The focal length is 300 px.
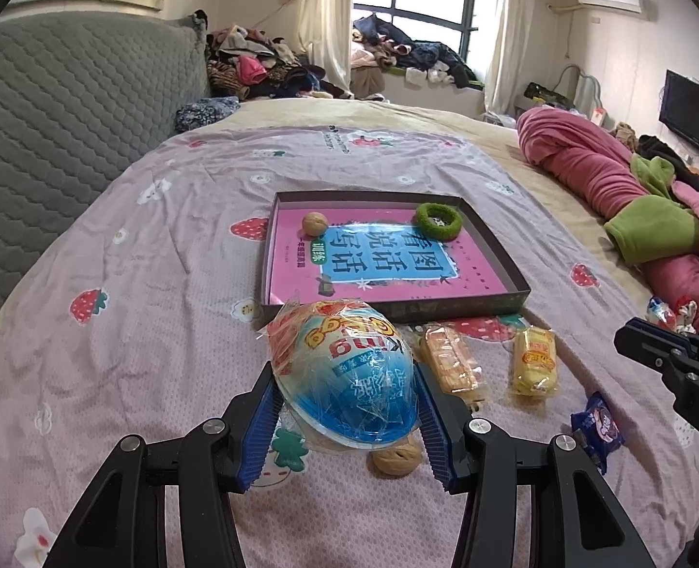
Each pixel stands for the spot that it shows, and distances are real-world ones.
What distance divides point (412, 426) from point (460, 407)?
0.056ft

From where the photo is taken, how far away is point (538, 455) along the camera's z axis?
0.062 metres

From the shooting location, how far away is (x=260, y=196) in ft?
1.521

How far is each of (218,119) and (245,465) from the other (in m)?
1.267

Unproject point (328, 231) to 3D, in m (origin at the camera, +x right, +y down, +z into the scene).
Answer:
(-0.029, -0.073, 0.410)

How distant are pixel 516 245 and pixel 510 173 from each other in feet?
1.390

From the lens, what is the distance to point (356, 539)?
0.468ft

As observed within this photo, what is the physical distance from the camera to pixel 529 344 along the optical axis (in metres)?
0.248

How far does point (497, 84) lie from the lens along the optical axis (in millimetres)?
2139

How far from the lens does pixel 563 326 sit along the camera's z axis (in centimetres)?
30.0

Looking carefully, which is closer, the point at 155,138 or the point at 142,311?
the point at 142,311

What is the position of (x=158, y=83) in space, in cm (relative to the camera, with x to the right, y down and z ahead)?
(-70.3, -74.6, 74.6)

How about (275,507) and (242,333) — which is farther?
(242,333)

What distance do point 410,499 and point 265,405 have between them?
15.3cm

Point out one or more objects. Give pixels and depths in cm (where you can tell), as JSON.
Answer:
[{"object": "dark shallow box", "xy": [510, 298], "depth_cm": 30.7}, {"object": "walnut", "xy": [315, 223], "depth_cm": 38.2}, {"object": "blue cookie pack", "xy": [597, 426]}, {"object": "pink book", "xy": [384, 260], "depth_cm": 37.1}, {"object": "green ring", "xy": [437, 221]}, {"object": "wrapped cake", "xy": [452, 366], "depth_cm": 23.3}]

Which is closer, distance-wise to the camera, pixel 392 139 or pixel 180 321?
pixel 180 321

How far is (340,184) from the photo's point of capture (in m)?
0.491

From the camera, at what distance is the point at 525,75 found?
2.152m
